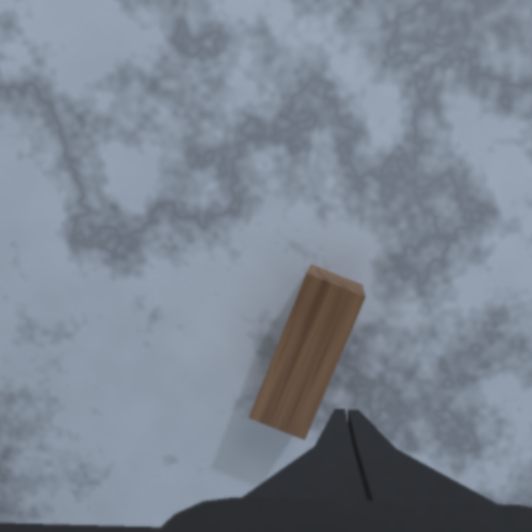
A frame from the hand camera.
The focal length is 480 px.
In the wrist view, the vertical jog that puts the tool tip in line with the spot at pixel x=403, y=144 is 97 mm up.
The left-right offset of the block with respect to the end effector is 13 mm left.
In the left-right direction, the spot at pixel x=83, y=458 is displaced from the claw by 138 mm left.
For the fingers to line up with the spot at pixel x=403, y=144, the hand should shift 33 mm right.
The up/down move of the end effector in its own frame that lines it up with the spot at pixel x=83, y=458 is 70 mm down.
